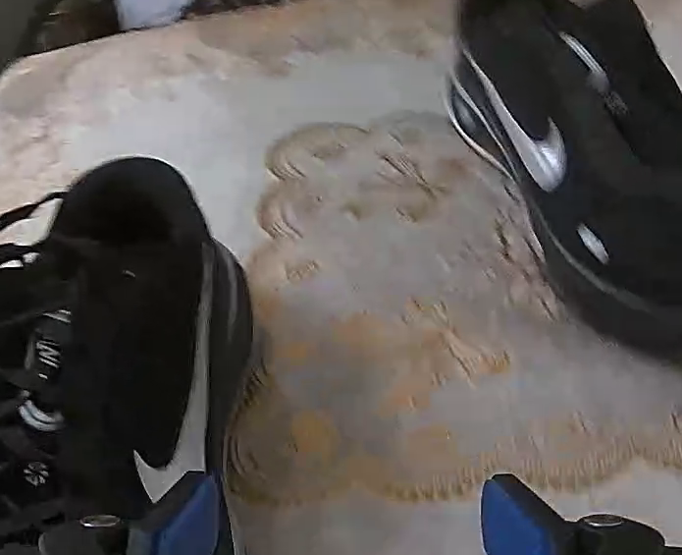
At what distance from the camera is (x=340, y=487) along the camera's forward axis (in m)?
0.300

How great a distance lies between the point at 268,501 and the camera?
0.301m

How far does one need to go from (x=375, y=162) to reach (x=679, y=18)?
32.3cm

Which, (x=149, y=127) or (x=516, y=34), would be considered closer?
(x=516, y=34)

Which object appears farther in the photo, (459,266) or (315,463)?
(459,266)

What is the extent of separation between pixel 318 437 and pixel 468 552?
87 millimetres

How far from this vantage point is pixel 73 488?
0.709 ft

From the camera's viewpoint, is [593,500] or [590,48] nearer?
[593,500]

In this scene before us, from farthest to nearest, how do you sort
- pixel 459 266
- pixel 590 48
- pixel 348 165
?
pixel 348 165 → pixel 459 266 → pixel 590 48

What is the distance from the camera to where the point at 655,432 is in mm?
291

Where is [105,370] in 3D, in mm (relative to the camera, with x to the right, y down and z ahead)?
(-78, 30, 232)

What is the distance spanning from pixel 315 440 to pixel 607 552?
0.247 m

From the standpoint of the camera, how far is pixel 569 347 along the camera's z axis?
33.4 cm

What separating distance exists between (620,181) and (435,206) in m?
0.132

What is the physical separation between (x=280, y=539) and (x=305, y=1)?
0.551 m

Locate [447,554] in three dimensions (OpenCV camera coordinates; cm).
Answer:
(4.2, 10.8, 27.0)

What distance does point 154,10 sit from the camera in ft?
5.674

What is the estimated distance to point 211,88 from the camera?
0.581m

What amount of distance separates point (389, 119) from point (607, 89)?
0.663ft

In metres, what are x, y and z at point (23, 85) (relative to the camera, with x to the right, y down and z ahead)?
(-0.320, -0.195, 0.672)

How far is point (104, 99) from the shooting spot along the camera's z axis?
1.987ft

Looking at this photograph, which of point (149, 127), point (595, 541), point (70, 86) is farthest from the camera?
point (70, 86)

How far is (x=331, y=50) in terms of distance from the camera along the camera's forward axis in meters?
0.596
